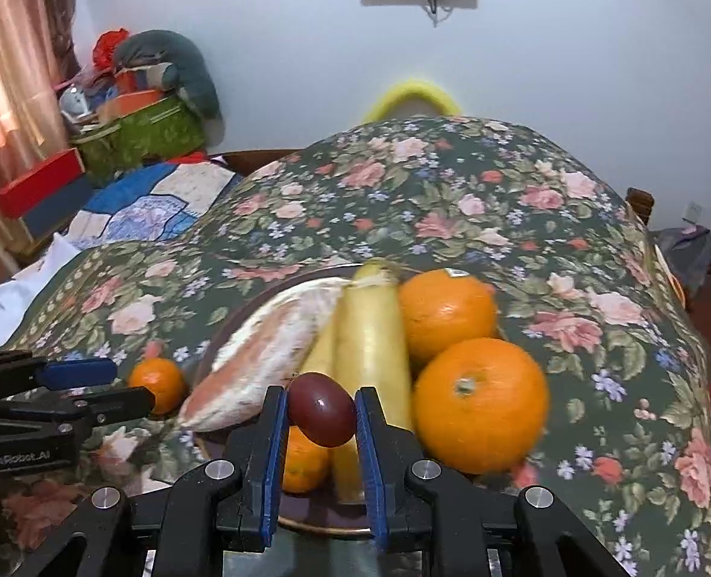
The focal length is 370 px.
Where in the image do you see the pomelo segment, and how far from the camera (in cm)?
(262, 362), 18.1 cm

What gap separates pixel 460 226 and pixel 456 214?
0.020 metres

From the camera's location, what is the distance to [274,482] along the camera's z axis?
0.076 m

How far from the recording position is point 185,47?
4.009 ft

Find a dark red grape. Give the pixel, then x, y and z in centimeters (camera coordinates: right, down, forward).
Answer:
(322, 410), at (-1.0, 3.9, 11.5)

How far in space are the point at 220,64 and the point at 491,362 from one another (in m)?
1.708

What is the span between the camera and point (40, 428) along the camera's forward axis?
10.7 centimetres

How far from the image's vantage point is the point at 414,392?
0.553 ft

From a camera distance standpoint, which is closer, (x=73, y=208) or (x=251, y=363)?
(x=251, y=363)

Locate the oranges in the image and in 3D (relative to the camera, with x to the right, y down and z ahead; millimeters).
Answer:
[479, 404], at (51, 46, 141)

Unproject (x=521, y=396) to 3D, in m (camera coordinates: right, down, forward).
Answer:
(0.069, 0.043, 0.139)

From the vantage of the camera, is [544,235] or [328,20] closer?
[544,235]

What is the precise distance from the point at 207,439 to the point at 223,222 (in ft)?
1.215

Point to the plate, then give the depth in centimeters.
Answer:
(322, 524), 14.4 centimeters

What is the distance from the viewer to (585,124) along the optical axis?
3.607 ft

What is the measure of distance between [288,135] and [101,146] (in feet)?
2.735

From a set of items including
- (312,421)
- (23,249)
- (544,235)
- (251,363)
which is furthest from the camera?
(23,249)

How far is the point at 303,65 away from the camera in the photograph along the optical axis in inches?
50.92

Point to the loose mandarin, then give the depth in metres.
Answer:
[157, 383], 0.200 metres

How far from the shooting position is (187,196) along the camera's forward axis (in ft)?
2.870

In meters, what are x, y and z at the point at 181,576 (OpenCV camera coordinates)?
(-0.027, 0.047, 0.042)

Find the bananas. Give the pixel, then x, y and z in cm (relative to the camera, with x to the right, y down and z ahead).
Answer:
(371, 344), at (0.7, 2.5, 16.9)

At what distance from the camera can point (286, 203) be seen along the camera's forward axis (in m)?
0.500
